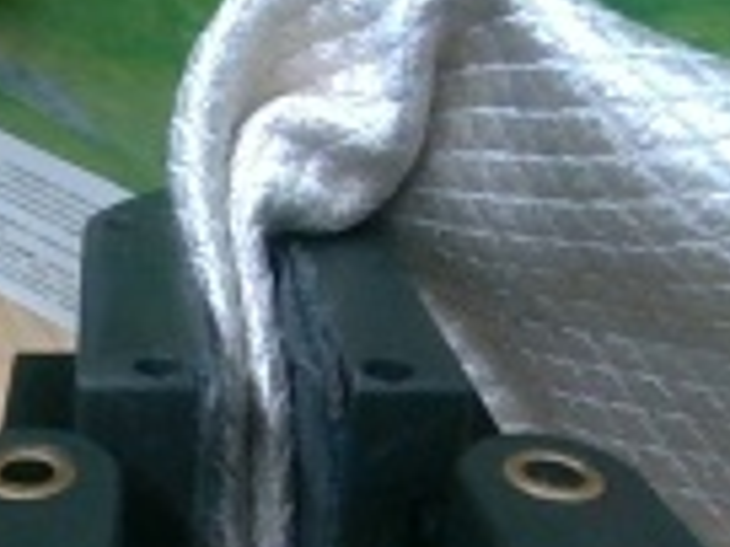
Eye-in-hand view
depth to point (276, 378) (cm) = 8.8
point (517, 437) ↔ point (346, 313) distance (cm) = 1.4
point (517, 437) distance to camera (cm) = 7.9
